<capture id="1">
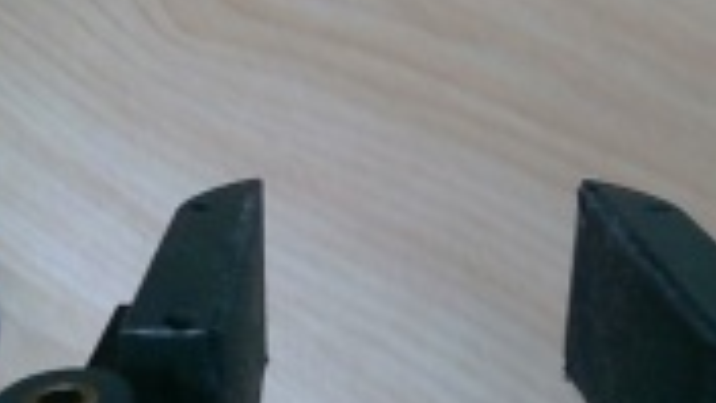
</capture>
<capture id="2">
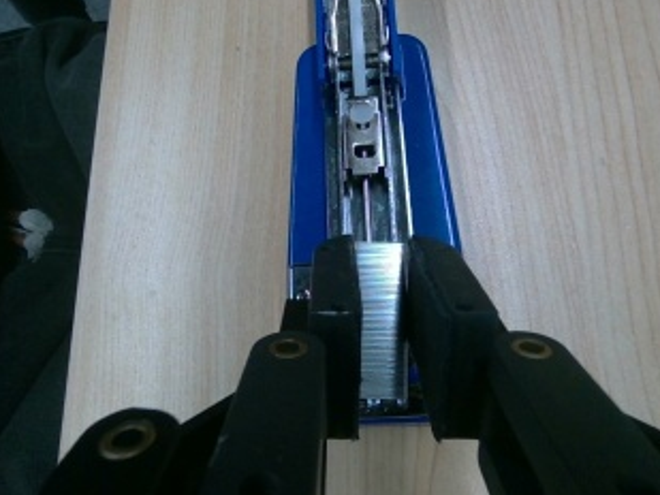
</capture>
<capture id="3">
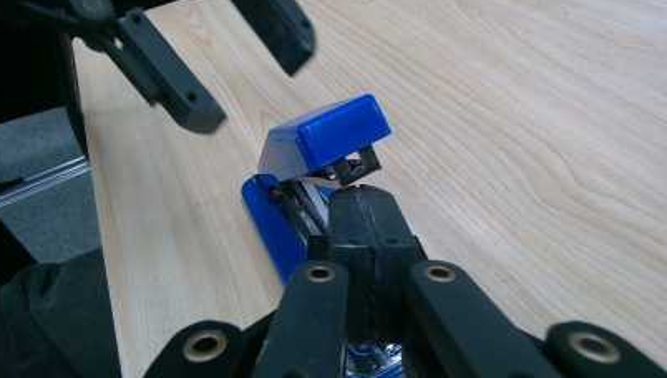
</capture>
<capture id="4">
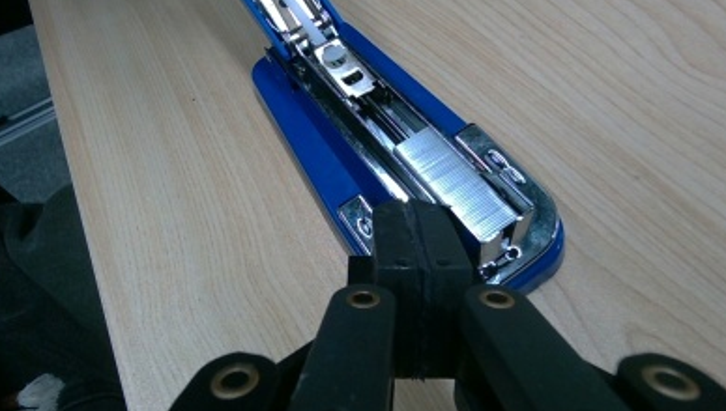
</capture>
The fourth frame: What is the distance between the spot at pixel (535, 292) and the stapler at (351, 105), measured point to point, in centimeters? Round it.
Going straight from the spot at pixel (535, 292) to the stapler at (351, 105) covers 8 centimetres.
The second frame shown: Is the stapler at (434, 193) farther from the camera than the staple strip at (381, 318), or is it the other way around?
Of the stapler at (434, 193) and the staple strip at (381, 318), the one with the larger depth is the stapler.
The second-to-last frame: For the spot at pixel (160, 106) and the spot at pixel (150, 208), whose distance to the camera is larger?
Between the spot at pixel (160, 106) and the spot at pixel (150, 208), the greater distance from the camera belongs to the spot at pixel (160, 106).
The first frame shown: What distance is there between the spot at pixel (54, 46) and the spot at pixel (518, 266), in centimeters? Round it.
The distance separating the spot at pixel (54, 46) and the spot at pixel (518, 266) is roughly 14 centimetres.
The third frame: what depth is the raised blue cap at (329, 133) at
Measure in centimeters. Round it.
The distance from the camera to the raised blue cap at (329, 133) is 9 centimetres.
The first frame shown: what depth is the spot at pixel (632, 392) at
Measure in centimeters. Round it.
Looking through the camera, the spot at pixel (632, 392) is about 9 centimetres away.
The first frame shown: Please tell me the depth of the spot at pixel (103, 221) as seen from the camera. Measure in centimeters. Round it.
The spot at pixel (103, 221) is at a depth of 21 centimetres.
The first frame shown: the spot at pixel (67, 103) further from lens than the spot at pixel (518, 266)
Yes
